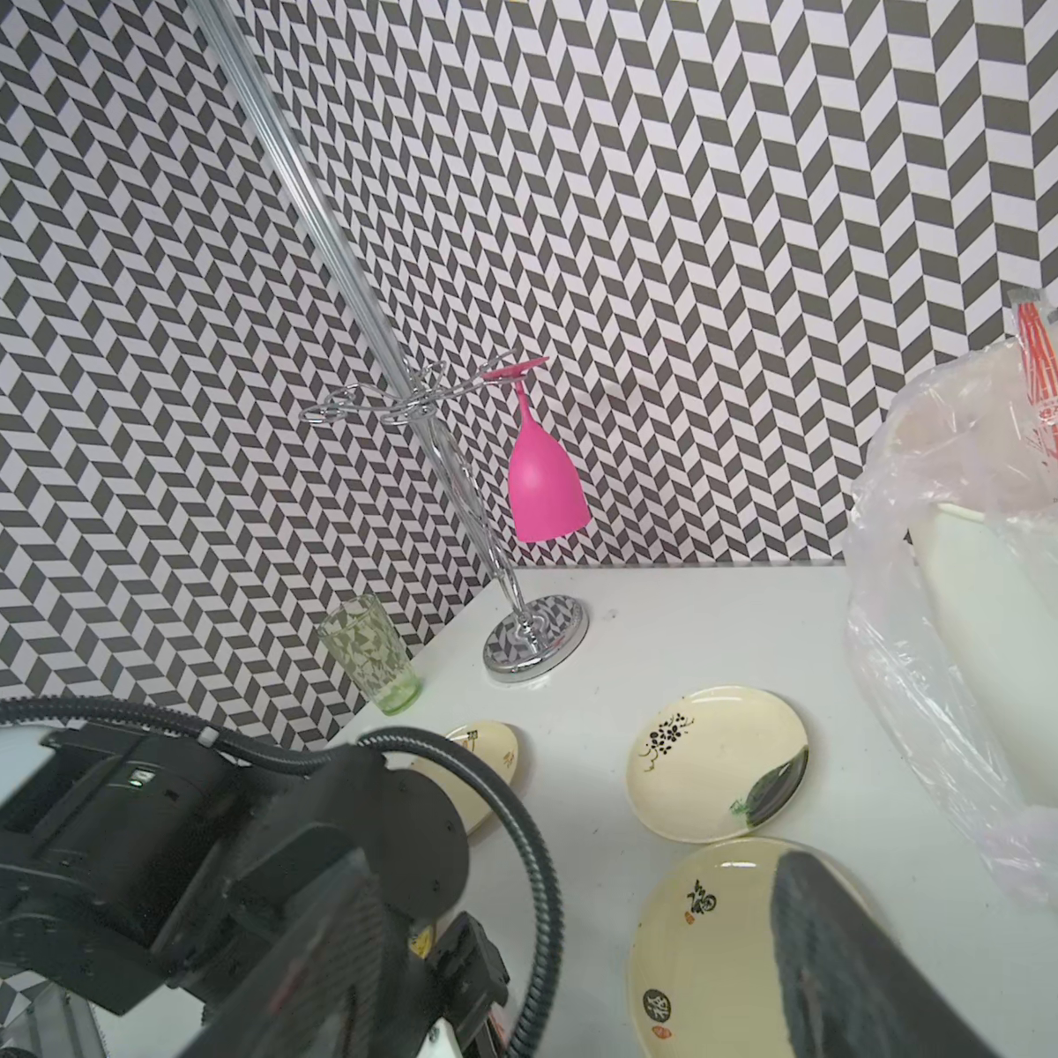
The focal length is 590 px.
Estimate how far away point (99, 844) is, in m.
0.207
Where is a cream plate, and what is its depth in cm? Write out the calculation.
Pixel: (716, 765)
Edges: (632, 806), (801, 722)
Size in pixels = sqrt((801 - 632)**2 + (806 - 722)**2) = 189 px
True size ~ 14.8 cm
Distance = focal length * true size / size in pixels = 590 * 14.8 / 189 = 46.2 cm
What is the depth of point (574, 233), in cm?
61.9
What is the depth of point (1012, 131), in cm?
39.3
